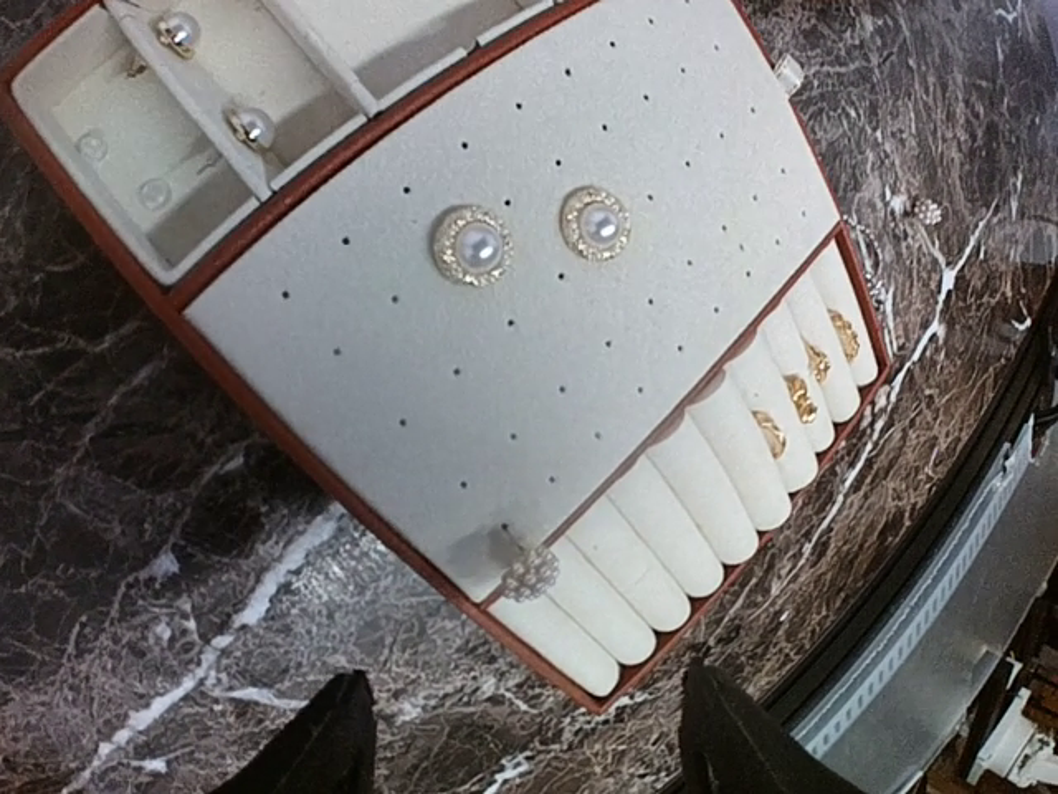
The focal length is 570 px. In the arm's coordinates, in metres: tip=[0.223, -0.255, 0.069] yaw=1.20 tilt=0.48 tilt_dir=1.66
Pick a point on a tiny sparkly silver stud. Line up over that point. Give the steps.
Tiny sparkly silver stud: pixel (597, 222)
Spot straight below the gripper: (463, 612)
Gap right in the image ≈ 0.030 m
Gap up in the image ≈ 0.083 m
Image right, in the arm's axes = (cos(yaw), sin(yaw)) = (cos(1.20), sin(1.20)) = (0.362, 0.932)
Image up, in the arm's axes = (-sin(yaw), cos(yaw)) = (-0.932, 0.362)
Move = gap right × image right + gap up × image up = 0.030 × (0.362, 0.932) + 0.083 × (-0.932, 0.362) = (-0.066, 0.058) m
New position = tip + move = (0.223, -0.255) + (-0.066, 0.058) = (0.157, -0.197) m
Distance to move = √((-0.066)² + 0.058²) = 0.088 m
Lined up to begin with (within 0.02 m)? 0.088 ≥ 0.02, so no
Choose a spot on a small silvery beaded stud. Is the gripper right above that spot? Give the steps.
Small silvery beaded stud: pixel (531, 578)
Spot straight below the gripper: (463, 612)
Gap right in the image ≈ 0.011 m
Gap up in the image ≈ 0.012 m
Image right, in the arm's axes = (cos(yaw), sin(yaw)) = (cos(1.20), sin(1.20)) = (0.362, 0.932)
Image up, in the arm's axes = (-sin(yaw), cos(yaw)) = (-0.932, 0.362)
Move = gap right × image right + gap up × image up = 0.011 × (0.362, 0.932) + 0.012 × (-0.932, 0.362) = (-0.007, 0.015) m
New position = tip + move = (0.223, -0.255) + (-0.007, 0.015) = (0.216, -0.240) m
Distance to move = √((-0.007)² + 0.015²) = 0.017 m
Lined up (within 0.02 m)? 0.017 < 0.02, so yes
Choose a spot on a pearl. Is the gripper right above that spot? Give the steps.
Pearl: pixel (480, 243)
Spot straight below the gripper: (463, 612)
Gap right in the image ≈ 0.005 m
Gap up in the image ≈ 0.079 m
Image right, in the arm's axes = (cos(yaw), sin(yaw)) = (cos(1.20), sin(1.20)) = (0.362, 0.932)
Image up, in the arm's axes = (-sin(yaw), cos(yaw)) = (-0.932, 0.362)
Move = gap right × image right + gap up × image up = 0.005 × (0.362, 0.932) + 0.079 × (-0.932, 0.362) = (-0.072, 0.033) m
New position = tip + move = (0.223, -0.255) + (-0.072, 0.033) = (0.151, -0.222) m
Distance to move = √((-0.072)² + 0.033²) = 0.079 m
Lined up (within 0.02 m)? 0.079 ≥ 0.02, so no
